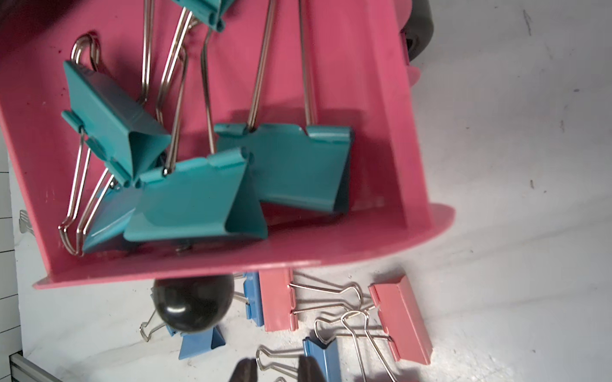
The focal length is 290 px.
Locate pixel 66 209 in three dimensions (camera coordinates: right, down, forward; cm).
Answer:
(-11.9, 0.9, 13.2)

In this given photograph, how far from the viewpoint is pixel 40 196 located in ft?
0.408

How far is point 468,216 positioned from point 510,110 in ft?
0.200

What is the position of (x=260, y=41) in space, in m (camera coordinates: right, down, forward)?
(-0.016, -0.047, 0.099)

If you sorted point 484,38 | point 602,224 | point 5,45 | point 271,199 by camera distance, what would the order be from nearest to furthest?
point 271,199, point 5,45, point 602,224, point 484,38

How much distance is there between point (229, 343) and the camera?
268mm

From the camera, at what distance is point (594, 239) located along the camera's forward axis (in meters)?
0.168

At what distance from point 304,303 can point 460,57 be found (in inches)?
7.59

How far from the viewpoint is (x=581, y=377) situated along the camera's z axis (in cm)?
16.9

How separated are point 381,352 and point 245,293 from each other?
11.9 cm

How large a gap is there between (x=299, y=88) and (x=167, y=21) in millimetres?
60

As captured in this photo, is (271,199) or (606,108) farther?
(606,108)

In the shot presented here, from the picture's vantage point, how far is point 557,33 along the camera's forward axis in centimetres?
17.6

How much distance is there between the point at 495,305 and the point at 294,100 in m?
0.173

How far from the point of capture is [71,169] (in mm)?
135

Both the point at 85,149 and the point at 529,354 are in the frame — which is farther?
the point at 529,354

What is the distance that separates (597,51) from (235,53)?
18.7 centimetres

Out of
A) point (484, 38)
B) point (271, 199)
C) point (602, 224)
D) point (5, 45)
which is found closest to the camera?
point (271, 199)

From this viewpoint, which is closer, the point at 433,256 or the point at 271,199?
the point at 271,199

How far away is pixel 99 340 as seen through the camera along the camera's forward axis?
0.361 m

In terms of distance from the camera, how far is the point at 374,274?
0.211m

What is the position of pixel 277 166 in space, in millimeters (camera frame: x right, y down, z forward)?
(-10, -7, 94)

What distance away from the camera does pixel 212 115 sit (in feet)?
0.361
